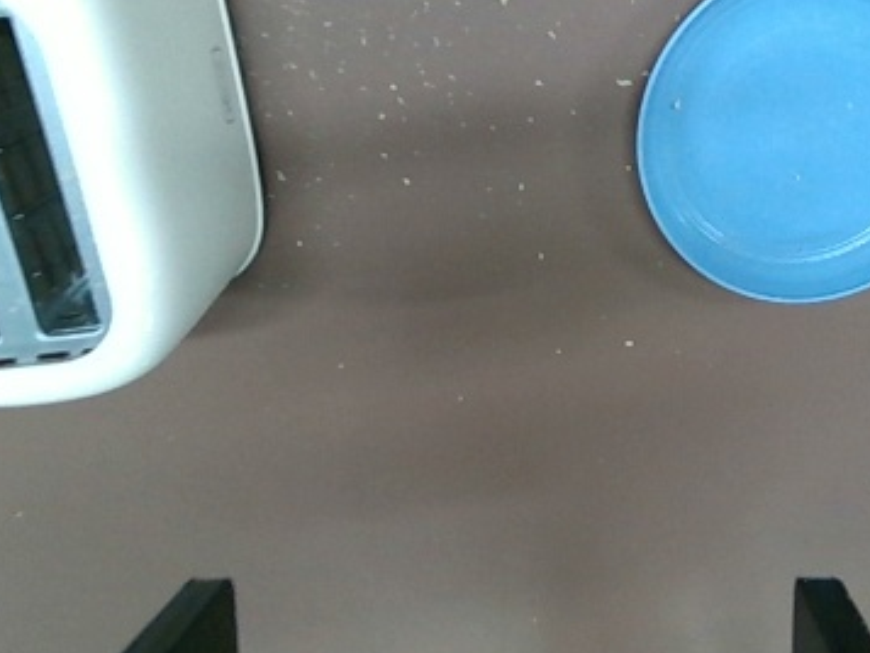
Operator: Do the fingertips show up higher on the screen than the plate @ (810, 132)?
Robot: No.
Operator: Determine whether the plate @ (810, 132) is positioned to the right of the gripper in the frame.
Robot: Yes
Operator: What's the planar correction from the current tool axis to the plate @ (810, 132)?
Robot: Shift 14.3 centimetres right and 9.1 centimetres up.
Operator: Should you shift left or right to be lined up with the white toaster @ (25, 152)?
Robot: The white toaster @ (25, 152)? left.
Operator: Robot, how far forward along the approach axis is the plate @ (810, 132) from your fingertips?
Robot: The plate @ (810, 132) is 38.7 centimetres ahead.
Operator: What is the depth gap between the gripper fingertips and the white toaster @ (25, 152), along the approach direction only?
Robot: 23.2 centimetres or so.
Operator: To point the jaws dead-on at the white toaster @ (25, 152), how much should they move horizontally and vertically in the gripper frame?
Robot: Move 21.9 centimetres left and 7.9 centimetres up.
